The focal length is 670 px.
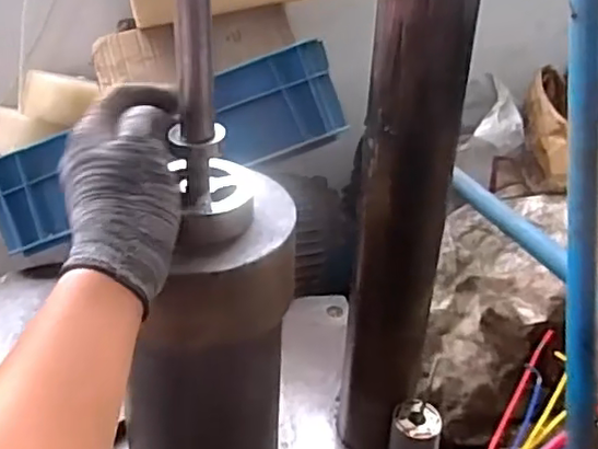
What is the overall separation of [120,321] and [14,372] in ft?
0.211

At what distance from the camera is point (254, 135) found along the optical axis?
76.3 centimetres

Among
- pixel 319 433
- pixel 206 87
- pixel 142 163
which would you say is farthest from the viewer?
pixel 319 433

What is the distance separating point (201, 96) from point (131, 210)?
0.102 metres

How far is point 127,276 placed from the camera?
0.364 metres

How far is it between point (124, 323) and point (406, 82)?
241mm

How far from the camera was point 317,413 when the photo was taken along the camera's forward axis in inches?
26.51

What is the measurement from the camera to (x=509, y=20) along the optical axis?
1.108m

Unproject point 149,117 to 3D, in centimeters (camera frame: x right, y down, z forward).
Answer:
(-9.1, -6.5, 39.3)

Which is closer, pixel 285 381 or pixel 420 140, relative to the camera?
pixel 420 140

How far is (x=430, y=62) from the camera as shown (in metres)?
0.444

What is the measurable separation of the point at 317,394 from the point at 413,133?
0.323 m

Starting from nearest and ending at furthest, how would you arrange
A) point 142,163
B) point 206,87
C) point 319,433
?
point 142,163
point 206,87
point 319,433

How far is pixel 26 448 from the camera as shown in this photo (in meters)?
0.270

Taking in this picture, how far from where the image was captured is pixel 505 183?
993 mm

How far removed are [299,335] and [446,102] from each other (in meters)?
0.363

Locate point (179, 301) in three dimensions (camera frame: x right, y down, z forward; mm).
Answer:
(-80, 49, 442)

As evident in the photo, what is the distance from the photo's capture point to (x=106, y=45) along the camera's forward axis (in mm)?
775

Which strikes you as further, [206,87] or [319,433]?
[319,433]

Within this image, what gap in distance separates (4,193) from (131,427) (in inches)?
13.79

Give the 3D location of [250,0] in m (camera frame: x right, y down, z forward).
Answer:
(-0.060, -0.276, 0.797)

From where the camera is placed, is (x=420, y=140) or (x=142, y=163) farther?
(x=420, y=140)

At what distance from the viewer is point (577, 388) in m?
0.647
